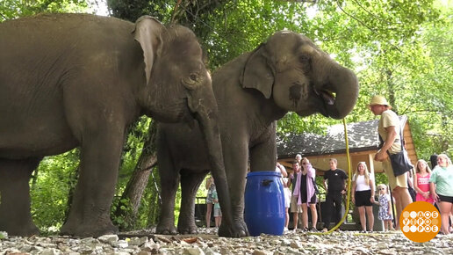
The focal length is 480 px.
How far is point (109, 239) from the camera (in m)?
3.494
